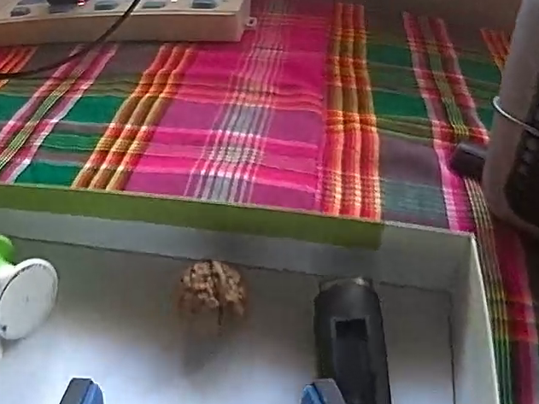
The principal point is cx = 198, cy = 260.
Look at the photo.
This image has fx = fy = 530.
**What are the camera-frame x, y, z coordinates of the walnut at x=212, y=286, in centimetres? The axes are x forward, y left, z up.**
[19.4, -0.6, -1.0]

